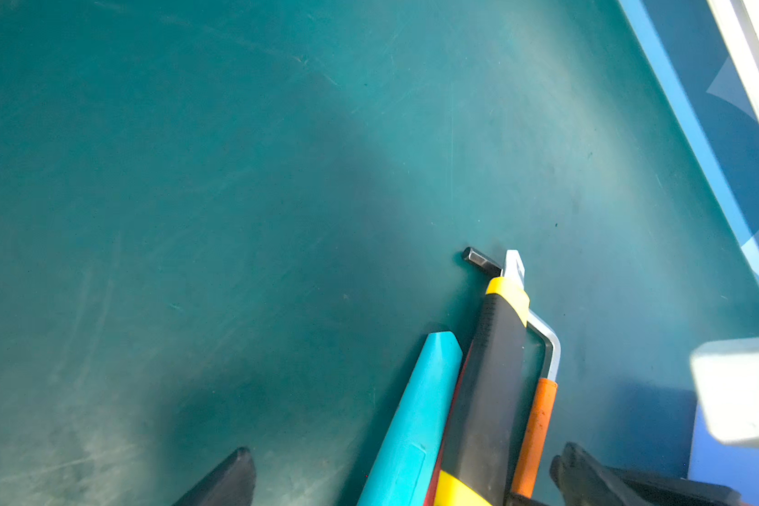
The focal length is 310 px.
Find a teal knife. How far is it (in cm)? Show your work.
Position in the image: (414, 432)
Endpoints: (389, 426), (439, 447)
Size in pixels = √((439 − 389)² + (447 − 426)²) = 54 px
Actual size ≈ 2.5 cm
Depth = focal length × actual size ÷ size in pixels = 310 × 2.5 ÷ 54 = 14.4 cm
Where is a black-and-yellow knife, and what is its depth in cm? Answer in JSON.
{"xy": [490, 384], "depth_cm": 14.9}
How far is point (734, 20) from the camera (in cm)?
30.2
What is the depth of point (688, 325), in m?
0.313
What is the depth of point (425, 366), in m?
0.152
